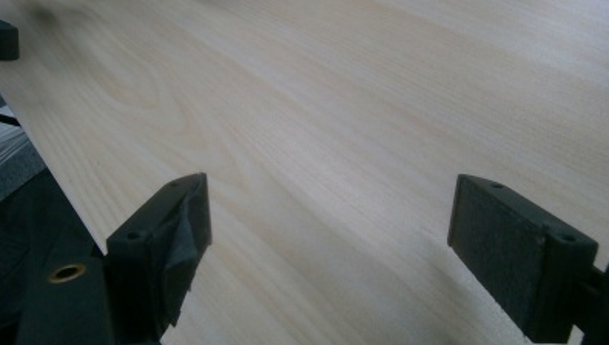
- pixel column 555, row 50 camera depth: 15.1 centimeters
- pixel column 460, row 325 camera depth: 10.7 centimeters
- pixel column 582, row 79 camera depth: 14.1 centimeters
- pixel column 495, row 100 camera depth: 14.4 centimeters
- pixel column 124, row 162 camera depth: 16.6 centimeters
